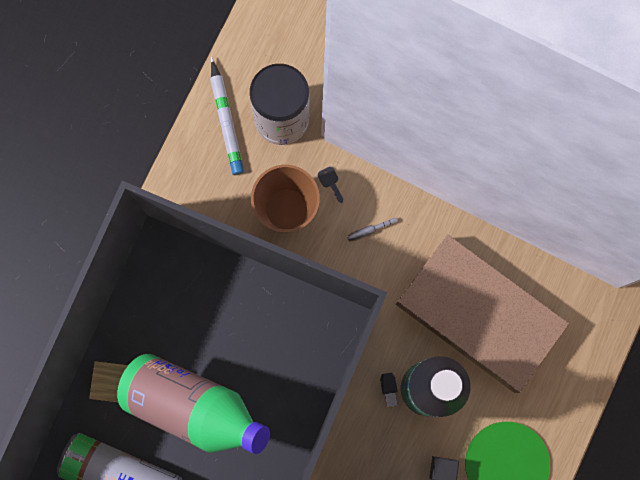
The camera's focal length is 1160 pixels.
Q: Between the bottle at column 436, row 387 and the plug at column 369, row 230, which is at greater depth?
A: the plug
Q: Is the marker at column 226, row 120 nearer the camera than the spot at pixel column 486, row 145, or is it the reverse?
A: the spot at pixel column 486, row 145
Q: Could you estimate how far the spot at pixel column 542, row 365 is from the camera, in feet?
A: 4.4 feet
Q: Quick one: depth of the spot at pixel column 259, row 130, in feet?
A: 4.5 feet
